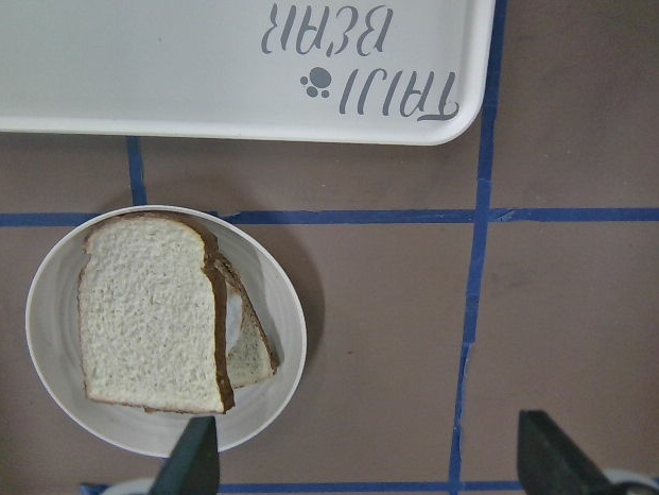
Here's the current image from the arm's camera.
A string stretched from the point at (x=633, y=286) to the point at (x=214, y=362) would measure 312 millimetres.
In this image, the depth of the point at (x=561, y=244) is roughly 362 millimetres.
The point at (x=214, y=362) appears at a camera distance of 324 millimetres.
From the viewpoint of this photo, the point at (x=108, y=351) is 337 millimetres away.
The z-distance from the camera to the point at (x=633, y=286) is 372 millimetres.
Comparing the point at (x=306, y=100) and the point at (x=349, y=394), the more distant object is the point at (x=349, y=394).
